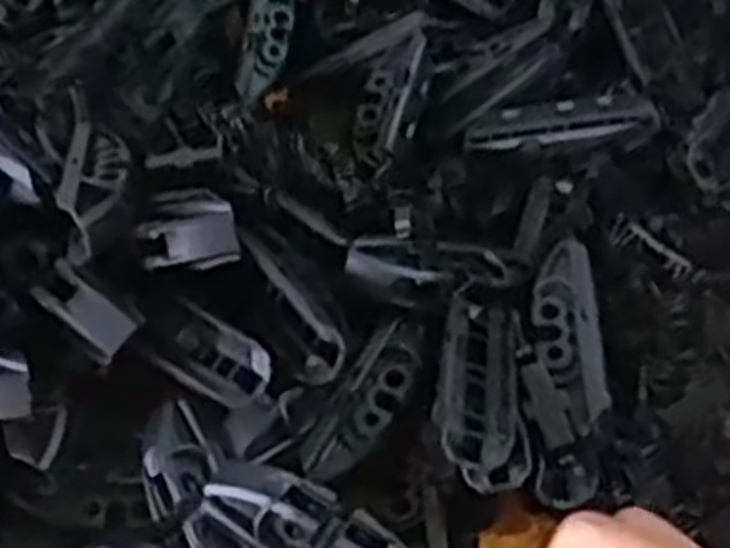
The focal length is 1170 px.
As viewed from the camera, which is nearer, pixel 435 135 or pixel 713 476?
pixel 713 476

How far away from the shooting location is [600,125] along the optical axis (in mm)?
448

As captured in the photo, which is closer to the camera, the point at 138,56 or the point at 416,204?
the point at 416,204

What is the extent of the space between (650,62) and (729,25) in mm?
33

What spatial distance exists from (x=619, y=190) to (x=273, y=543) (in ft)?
0.624

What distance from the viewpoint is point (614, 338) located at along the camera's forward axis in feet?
1.319

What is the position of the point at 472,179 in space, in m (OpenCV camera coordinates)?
(0.043, -0.038, 0.474)

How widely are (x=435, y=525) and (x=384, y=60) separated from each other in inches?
8.59

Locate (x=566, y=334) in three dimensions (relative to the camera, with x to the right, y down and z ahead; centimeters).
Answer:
(6.4, 1.9, 37.7)

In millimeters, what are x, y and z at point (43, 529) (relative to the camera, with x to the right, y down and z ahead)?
(-100, 79, 359)

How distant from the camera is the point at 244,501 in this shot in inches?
13.14

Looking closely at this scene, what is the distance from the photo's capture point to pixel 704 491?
1.188 ft

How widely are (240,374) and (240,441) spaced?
0.069ft

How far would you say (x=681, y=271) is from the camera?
407 mm

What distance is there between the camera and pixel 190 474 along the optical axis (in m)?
0.345

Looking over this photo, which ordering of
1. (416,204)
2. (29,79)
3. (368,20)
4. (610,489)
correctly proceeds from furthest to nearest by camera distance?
(368,20) > (29,79) > (416,204) > (610,489)

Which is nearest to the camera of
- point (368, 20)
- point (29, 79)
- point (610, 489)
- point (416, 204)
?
point (610, 489)

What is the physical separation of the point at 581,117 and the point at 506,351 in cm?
12.5

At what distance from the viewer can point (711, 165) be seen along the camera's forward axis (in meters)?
0.416

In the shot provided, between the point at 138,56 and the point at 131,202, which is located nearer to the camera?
the point at 131,202

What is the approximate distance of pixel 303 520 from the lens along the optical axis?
0.327m

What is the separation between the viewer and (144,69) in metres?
0.515

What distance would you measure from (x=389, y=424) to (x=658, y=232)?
12.2cm
